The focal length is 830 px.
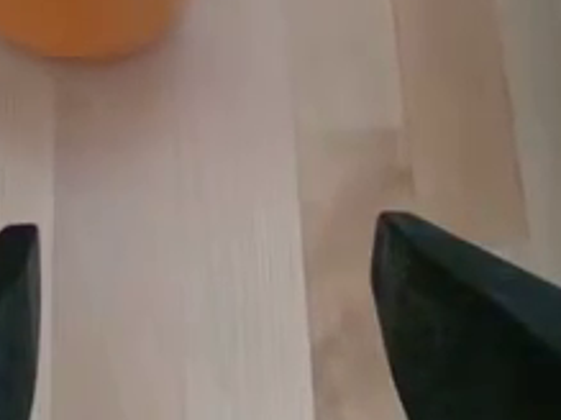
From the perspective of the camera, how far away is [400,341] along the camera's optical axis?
0.330 feet

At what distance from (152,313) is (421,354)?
212 millimetres

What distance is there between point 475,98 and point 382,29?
47 millimetres

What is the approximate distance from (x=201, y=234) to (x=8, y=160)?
0.08 m

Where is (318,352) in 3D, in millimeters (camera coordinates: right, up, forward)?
(12, -51, 315)

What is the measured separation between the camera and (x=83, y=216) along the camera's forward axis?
0.971 feet

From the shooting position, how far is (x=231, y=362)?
0.995 ft

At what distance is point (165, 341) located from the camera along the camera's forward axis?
0.30 metres

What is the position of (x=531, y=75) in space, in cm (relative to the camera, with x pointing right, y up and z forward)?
(10.4, 5.8, 37.3)

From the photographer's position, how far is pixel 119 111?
309 millimetres

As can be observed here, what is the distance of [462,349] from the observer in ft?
0.29

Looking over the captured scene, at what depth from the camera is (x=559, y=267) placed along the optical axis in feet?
1.17

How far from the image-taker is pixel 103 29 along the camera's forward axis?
263mm

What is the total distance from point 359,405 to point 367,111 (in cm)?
11.3

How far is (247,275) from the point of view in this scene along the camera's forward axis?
1.025 ft

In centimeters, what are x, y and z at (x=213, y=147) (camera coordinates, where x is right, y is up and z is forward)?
(-2.6, 2.4, 31.8)

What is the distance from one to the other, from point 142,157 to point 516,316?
0.24 meters

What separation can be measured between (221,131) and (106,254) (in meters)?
0.07
